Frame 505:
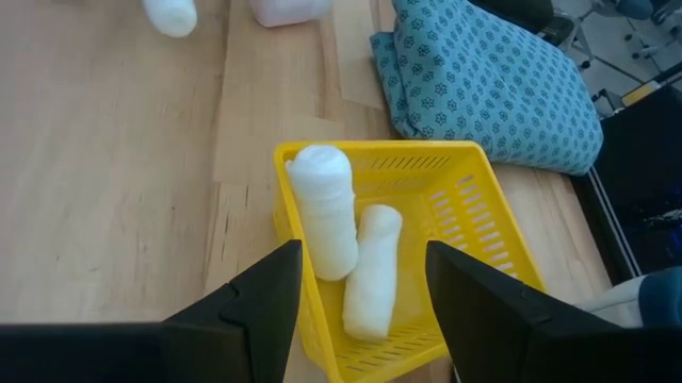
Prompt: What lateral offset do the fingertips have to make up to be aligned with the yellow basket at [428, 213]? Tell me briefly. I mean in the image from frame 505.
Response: Approximately 5.8cm to the right.

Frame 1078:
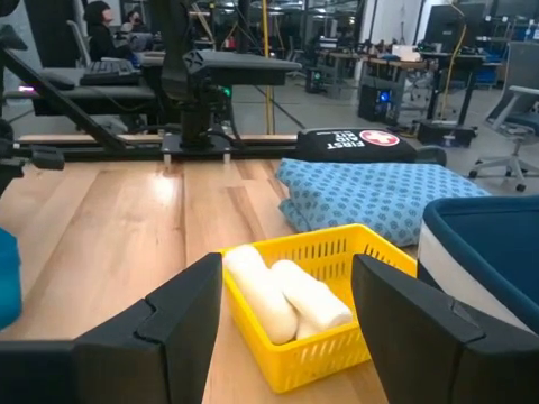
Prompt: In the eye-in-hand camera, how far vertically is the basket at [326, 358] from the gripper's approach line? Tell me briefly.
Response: Should be 12.3cm down.

